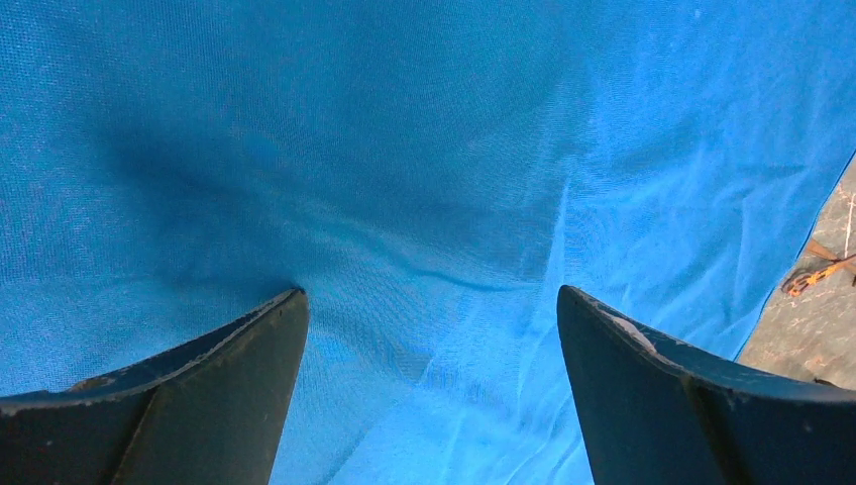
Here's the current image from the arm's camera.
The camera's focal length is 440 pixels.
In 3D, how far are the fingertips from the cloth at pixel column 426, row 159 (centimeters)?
It measures 4.7 cm.

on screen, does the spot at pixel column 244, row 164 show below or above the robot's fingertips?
In the picture, the spot at pixel column 244, row 164 is above the robot's fingertips.

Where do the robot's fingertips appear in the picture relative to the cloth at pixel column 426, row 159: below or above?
In the picture, the robot's fingertips are below the cloth at pixel column 426, row 159.

